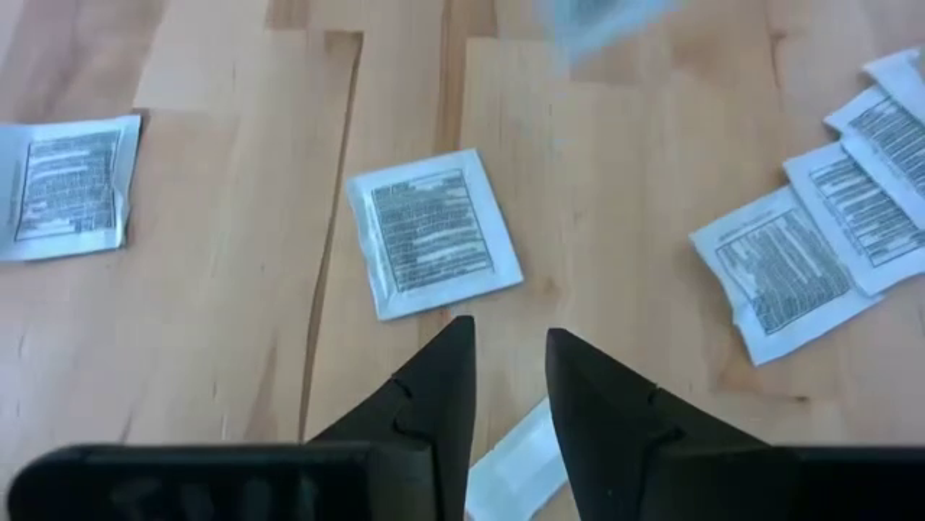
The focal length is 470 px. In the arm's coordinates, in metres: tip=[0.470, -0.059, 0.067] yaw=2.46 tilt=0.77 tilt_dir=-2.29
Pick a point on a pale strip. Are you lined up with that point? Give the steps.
Pale strip: pixel (509, 466)
Where the gripper would land, going straight down: (492, 382)
Offset right in the picture ≈ 0.005 m
Offset up in the picture ≈ -0.025 m
Picture right, in the arm's axes = (cos(yaw), sin(yaw)) = (cos(2.46), sin(2.46)) = (-0.777, 0.630)
Picture up, in the arm's axes = (-sin(yaw), cos(yaw)) = (-0.630, -0.777)
Move = offset right × picture right + offset up × picture up = 0.005 × (-0.777, 0.630) + (-0.025) × (-0.630, -0.777) = (0.012, 0.023) m
Target = tip + move = (0.470, -0.059) + (0.012, 0.023) = (0.482, -0.036) m
Distance to move = √(0.012² + 0.023²) = 0.026 m
Lined up (within 0.02 m)? 0.026 ≥ 0.02, so no
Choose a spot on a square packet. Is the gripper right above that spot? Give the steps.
Square packet: pixel (431, 230)
Where the gripper would land, going straight down: (492, 382)
Offset right in the picture ≈ -0.022 m
Offset up in the picture ≈ 0.052 m
Picture right, in the arm's axes = (cos(yaw), sin(yaw)) = (cos(2.46), sin(2.46)) = (-0.777, 0.630)
Picture up, in the arm's axes = (-sin(yaw), cos(yaw)) = (-0.630, -0.777)
Move = offset right × picture right + offset up × picture up = -0.022 × (-0.777, 0.630) + 0.052 × (-0.630, -0.777) = (-0.016, -0.054) m
Target = tip + move = (0.470, -0.059) + (-0.016, -0.054) = (0.454, -0.113) m
Distance to move = √((-0.016)² + (-0.054)²) = 0.056 m
Lined up (within 0.02 m)? 0.056 ≥ 0.02, so no
